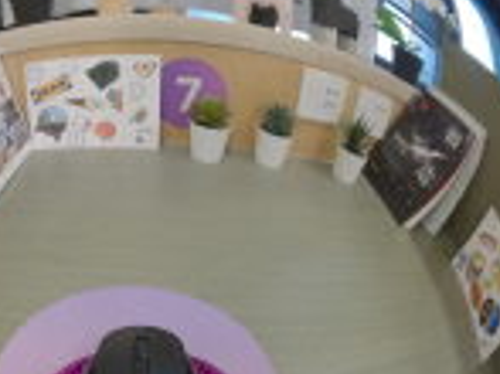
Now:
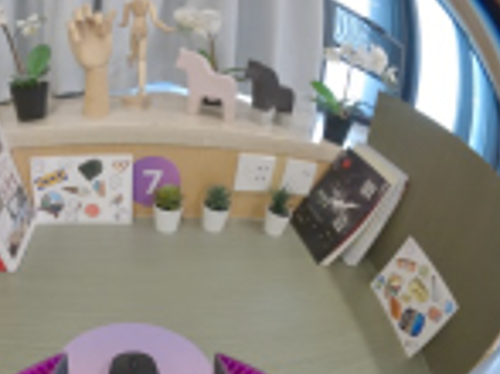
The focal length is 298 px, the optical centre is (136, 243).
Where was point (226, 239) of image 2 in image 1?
[285, 180]
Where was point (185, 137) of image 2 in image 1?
[233, 36]
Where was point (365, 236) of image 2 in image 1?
[449, 198]
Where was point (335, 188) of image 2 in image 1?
[414, 133]
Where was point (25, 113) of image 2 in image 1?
[24, 18]
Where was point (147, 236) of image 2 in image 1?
[180, 166]
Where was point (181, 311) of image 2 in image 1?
[229, 273]
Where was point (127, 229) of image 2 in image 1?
[153, 156]
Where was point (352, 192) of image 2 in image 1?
[435, 138]
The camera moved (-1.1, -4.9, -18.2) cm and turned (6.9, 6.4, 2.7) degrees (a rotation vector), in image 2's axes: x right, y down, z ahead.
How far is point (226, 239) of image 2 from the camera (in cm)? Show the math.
Match in image 1: (285, 180)
Lens distortion: too large to triangulate
Estimated depth ≈ 62.3 cm
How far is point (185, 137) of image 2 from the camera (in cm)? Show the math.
Match in image 1: (233, 36)
Lens distortion: too large to triangulate
Estimated depth ≈ 56.3 cm
